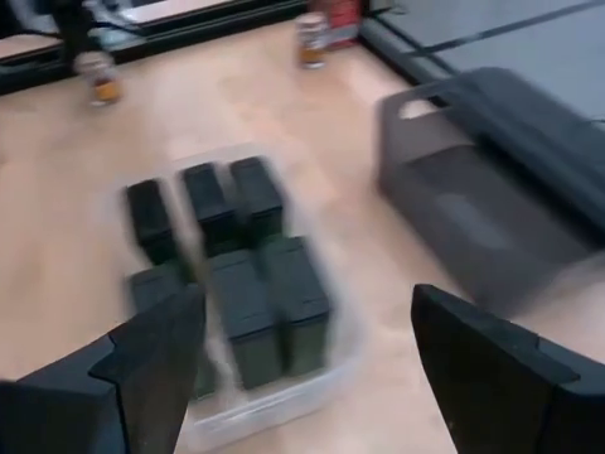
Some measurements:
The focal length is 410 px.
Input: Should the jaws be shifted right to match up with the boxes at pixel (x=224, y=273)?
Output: No.
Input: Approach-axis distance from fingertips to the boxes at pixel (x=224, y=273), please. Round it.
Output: Roughly 12 centimeters.
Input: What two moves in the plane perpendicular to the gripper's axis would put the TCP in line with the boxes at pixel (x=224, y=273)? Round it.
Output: Left 4 centimeters; down 5 centimeters.
